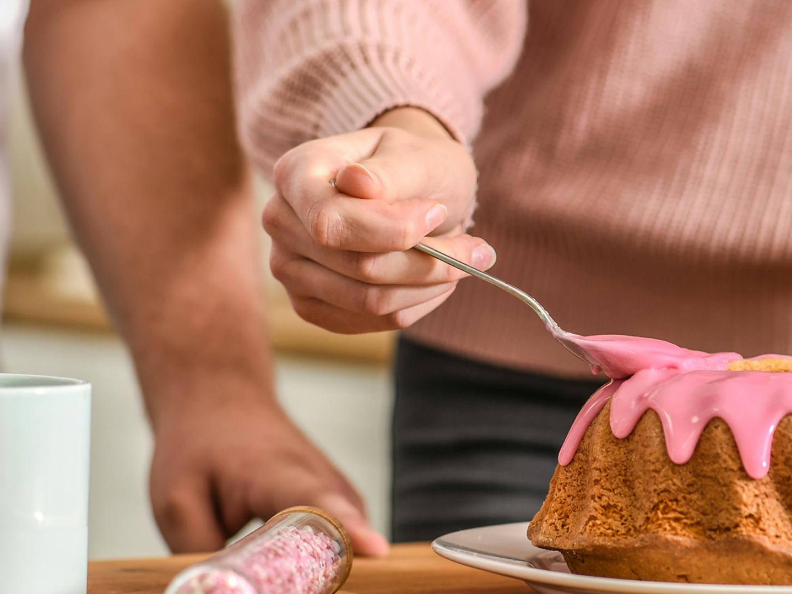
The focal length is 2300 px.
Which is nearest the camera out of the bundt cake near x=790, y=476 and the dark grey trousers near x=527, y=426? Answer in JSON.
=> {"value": "bundt cake"}
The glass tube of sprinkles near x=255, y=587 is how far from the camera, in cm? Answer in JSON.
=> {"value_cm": 76}
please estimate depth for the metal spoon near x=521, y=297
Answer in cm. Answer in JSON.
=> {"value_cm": 91}
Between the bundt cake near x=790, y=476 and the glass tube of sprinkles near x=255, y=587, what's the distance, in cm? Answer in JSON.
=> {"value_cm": 20}
